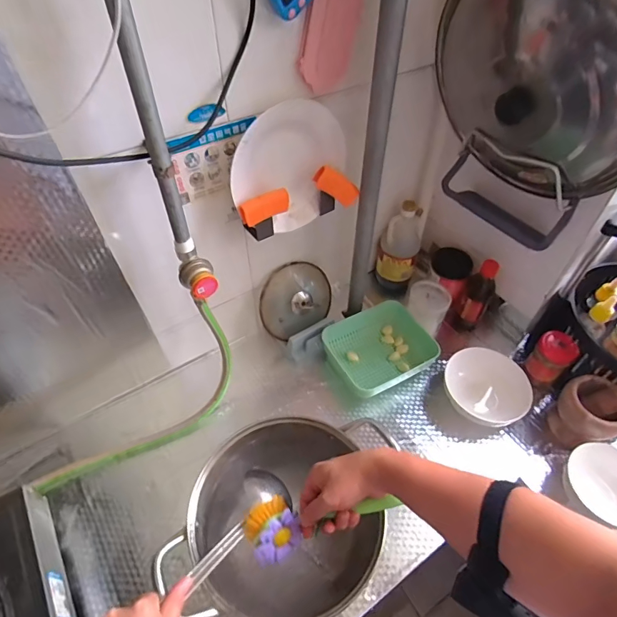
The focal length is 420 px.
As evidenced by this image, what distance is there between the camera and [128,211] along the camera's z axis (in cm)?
55.7

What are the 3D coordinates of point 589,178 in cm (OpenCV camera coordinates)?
(42.5, -19.6, 61.8)

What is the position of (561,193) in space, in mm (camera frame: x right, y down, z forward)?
(370, -168, 598)

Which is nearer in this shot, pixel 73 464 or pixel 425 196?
pixel 73 464

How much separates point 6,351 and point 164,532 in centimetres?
46.9

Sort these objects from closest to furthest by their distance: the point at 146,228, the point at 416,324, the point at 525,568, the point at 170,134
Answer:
1. the point at 525,568
2. the point at 170,134
3. the point at 146,228
4. the point at 416,324

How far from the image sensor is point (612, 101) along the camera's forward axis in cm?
51.9

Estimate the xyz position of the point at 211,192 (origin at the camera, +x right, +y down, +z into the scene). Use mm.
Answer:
(-141, -170, 615)

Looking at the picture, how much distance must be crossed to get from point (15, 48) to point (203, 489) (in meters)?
0.537

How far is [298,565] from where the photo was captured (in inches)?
23.57

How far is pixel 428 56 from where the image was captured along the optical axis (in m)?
0.671

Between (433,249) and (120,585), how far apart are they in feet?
2.847

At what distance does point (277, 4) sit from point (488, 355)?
2.176 feet

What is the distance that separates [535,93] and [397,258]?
1.374 ft

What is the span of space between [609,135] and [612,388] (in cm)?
40.9

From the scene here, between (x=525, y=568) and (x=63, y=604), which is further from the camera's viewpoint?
(x=63, y=604)

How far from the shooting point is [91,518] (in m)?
0.673

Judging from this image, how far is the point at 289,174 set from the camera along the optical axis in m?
0.650

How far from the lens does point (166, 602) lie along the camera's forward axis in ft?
1.513

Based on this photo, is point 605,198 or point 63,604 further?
point 605,198

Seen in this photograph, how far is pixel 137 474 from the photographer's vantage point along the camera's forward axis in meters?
0.709

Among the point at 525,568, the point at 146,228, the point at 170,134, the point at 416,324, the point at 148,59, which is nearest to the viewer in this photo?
the point at 525,568

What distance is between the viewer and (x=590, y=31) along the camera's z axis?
1.650 ft
